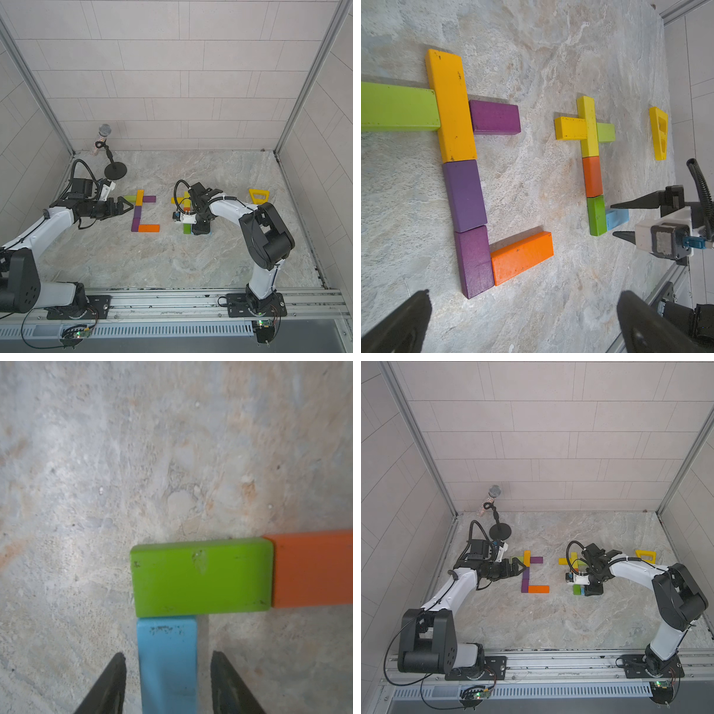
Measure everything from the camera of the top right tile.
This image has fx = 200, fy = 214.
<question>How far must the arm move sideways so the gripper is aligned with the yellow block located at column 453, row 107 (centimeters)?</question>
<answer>left by 6.4 cm</answer>
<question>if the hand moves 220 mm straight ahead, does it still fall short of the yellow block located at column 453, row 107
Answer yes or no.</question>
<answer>no</answer>
